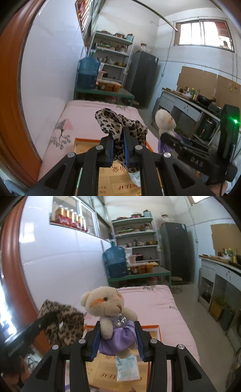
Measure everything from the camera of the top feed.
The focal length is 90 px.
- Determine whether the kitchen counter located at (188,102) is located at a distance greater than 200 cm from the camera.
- No.
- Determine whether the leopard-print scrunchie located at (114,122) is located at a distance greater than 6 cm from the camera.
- Yes.
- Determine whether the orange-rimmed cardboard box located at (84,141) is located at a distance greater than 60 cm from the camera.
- No.
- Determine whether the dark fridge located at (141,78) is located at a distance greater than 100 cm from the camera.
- Yes.
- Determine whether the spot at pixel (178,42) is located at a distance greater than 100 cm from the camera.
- Yes.
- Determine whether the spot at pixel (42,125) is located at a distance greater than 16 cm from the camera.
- Yes.
